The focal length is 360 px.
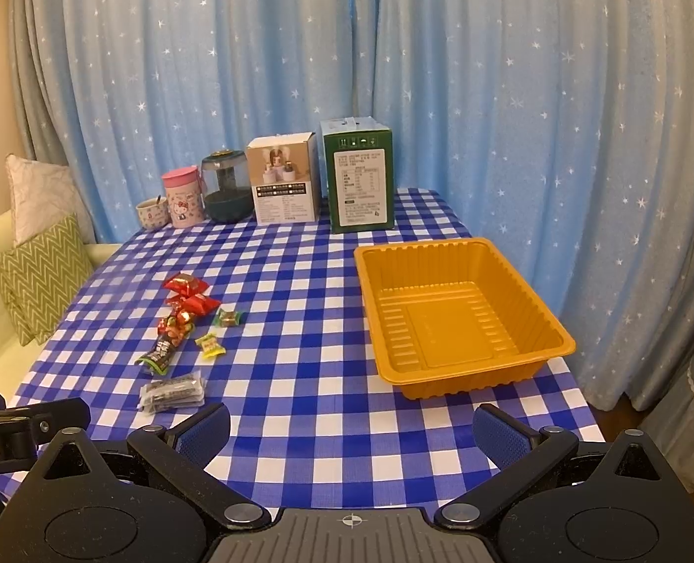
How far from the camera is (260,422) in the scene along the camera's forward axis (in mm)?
365

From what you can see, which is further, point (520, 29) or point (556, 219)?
point (556, 219)

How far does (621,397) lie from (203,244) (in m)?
1.547

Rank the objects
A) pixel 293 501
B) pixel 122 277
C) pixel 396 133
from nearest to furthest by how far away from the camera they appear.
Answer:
pixel 293 501
pixel 122 277
pixel 396 133

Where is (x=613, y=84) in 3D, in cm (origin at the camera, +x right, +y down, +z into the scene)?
(68.1, -53.4, 67.6)

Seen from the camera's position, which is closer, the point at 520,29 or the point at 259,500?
the point at 259,500

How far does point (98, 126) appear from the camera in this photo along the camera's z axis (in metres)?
1.110

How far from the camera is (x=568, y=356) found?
3.799 ft

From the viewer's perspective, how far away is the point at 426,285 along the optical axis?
1.838 ft

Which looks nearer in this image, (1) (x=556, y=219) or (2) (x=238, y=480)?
(2) (x=238, y=480)

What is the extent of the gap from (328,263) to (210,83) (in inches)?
29.23

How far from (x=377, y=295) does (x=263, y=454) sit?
0.291 m

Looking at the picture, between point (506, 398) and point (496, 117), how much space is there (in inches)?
30.02

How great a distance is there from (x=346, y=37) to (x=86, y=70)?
3.359ft

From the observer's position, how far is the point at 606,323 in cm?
98.6

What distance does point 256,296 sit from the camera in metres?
0.569

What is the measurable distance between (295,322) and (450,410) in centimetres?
24.5

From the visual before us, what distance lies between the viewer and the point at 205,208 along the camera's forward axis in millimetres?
843

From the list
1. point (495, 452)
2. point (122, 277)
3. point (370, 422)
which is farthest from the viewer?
point (122, 277)

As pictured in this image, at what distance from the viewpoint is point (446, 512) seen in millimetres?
53

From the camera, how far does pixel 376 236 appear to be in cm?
71.1

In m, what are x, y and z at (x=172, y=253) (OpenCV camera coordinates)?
(-0.369, -0.065, 0.726)

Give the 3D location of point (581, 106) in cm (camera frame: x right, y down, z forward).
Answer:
(61.7, -48.5, 76.6)
